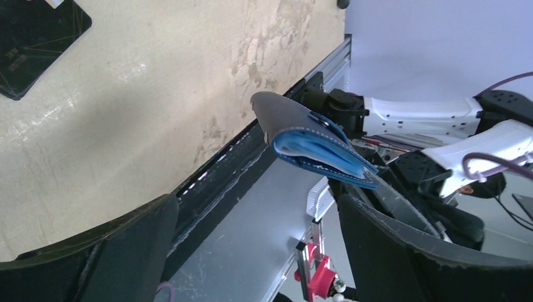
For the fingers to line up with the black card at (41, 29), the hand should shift 16.9cm left.
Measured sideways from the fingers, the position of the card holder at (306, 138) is 2.8cm right.
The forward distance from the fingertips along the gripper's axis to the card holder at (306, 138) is 2.6cm.
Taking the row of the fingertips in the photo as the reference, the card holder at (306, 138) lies above it.
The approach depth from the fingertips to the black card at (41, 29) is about 12.9cm.
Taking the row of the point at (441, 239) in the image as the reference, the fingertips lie above it.
